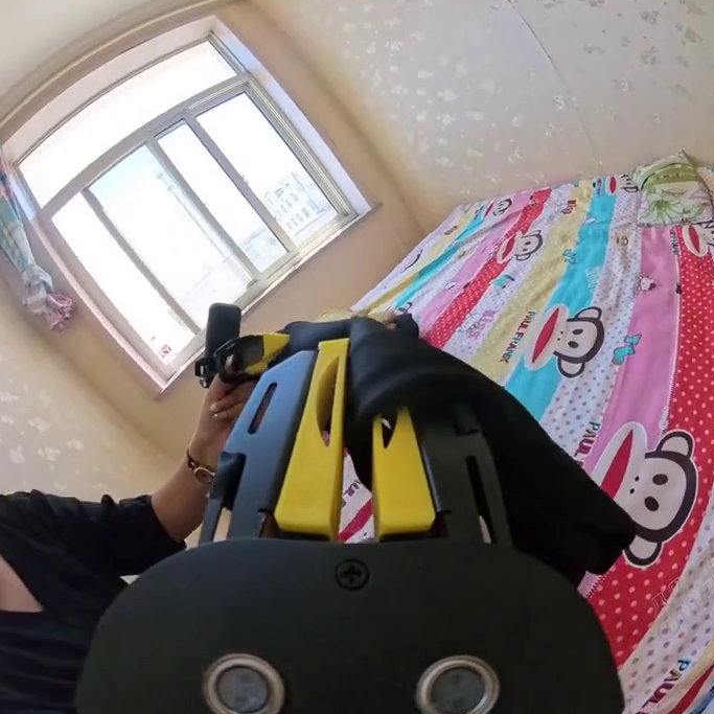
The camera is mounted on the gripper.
The spot at pixel x=178, y=279 is at a depth of 1.57 metres.
The spot at pixel x=611, y=400 is at a depth of 0.40 metres.
The spot at pixel x=261, y=484 is at a depth of 0.07 metres.
The spot at pixel x=224, y=205 is at a depth of 1.62 metres.
The spot at pixel x=370, y=203 is at a depth of 1.82 metres.
The spot at pixel x=116, y=223 is at a depth of 1.32 metres.
